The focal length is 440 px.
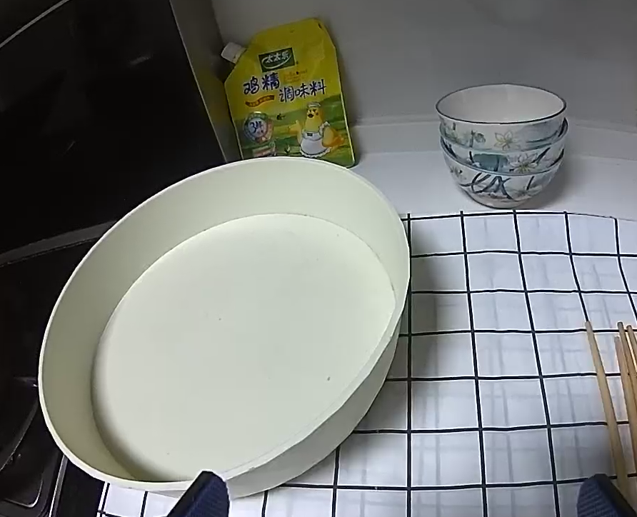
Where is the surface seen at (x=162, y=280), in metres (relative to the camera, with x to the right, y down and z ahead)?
(-0.146, 0.015, 0.391)

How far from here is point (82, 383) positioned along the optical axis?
31.8 centimetres

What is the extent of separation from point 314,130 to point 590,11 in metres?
0.323

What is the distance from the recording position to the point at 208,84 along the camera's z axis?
0.419 meters

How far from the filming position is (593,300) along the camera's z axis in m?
0.302

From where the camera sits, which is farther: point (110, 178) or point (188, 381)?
point (110, 178)

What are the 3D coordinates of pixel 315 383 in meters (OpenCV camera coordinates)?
(-0.003, 0.081, 0.280)

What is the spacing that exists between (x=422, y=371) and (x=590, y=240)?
0.639 ft

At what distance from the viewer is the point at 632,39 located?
0.341 metres

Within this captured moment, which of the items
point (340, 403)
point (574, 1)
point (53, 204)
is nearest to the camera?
point (340, 403)

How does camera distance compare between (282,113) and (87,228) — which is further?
(87,228)

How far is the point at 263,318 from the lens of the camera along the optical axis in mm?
331

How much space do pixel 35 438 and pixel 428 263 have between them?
37.0 cm

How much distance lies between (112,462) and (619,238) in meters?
0.448

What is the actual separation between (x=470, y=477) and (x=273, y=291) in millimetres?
202

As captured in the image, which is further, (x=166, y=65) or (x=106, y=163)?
(x=106, y=163)

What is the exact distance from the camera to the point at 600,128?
0.420m

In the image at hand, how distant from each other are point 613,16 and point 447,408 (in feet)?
1.407

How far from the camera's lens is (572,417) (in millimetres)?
241

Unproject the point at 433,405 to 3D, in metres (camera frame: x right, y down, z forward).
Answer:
(0.076, 0.097, 0.273)

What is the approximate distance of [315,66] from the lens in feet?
1.436

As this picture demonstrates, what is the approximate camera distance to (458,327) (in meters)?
0.312

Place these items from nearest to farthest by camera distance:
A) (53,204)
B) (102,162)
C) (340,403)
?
(340,403) → (102,162) → (53,204)
